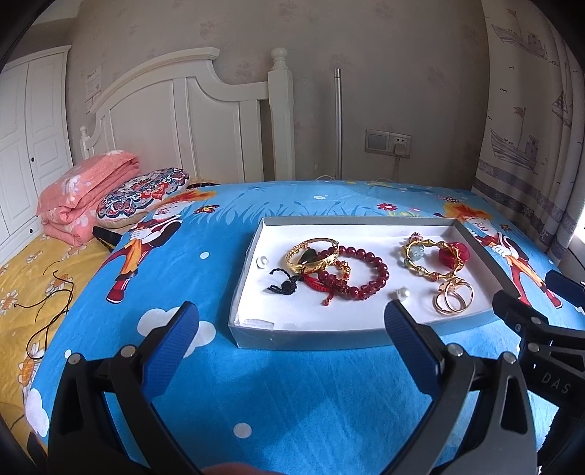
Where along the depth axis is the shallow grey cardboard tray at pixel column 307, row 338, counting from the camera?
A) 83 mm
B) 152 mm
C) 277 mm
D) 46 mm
B
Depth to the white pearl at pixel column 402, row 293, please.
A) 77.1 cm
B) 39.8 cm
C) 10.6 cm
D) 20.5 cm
D
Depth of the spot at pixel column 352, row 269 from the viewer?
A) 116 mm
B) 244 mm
B
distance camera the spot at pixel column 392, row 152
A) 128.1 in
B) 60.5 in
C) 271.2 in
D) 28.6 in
D
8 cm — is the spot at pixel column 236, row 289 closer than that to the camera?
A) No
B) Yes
A
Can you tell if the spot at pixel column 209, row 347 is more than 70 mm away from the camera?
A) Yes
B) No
A
